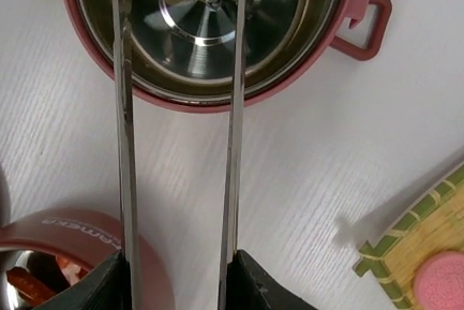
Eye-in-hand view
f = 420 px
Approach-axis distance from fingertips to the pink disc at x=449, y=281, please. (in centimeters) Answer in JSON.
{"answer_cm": 5.1}

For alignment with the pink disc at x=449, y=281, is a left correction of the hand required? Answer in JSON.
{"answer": false}

